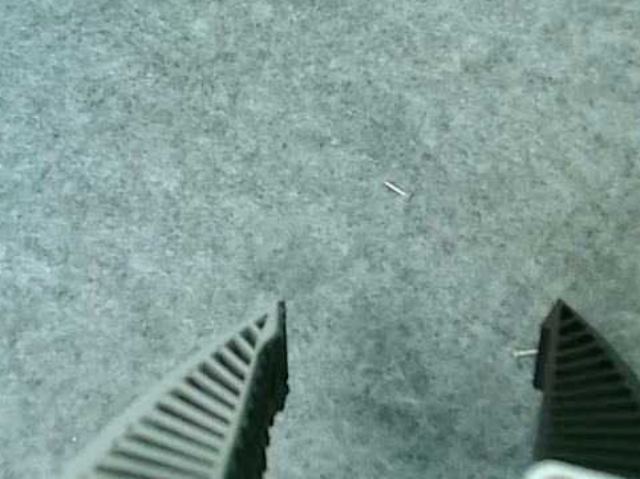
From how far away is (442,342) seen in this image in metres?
0.15

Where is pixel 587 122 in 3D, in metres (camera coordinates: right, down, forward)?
(0.073, -0.032, 0.159)

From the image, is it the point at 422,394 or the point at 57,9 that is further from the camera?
the point at 57,9

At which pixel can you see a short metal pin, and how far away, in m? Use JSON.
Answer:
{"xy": [396, 191], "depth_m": 0.159}

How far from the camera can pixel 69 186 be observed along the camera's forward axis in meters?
0.16

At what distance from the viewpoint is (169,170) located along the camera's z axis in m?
0.16

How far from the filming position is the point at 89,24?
171 millimetres

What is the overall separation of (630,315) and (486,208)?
0.04m

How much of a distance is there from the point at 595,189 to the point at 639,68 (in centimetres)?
3.7

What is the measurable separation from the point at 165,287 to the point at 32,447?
0.05 m

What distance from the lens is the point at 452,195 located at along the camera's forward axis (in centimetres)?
15.5

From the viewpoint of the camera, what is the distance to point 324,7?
166 millimetres

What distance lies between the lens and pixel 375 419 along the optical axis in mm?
151

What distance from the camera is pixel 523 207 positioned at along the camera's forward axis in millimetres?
153

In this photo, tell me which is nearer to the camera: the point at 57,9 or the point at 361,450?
the point at 361,450

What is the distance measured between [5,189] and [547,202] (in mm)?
145

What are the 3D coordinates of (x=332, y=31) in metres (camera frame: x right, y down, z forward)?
(0.003, -0.058, 0.164)
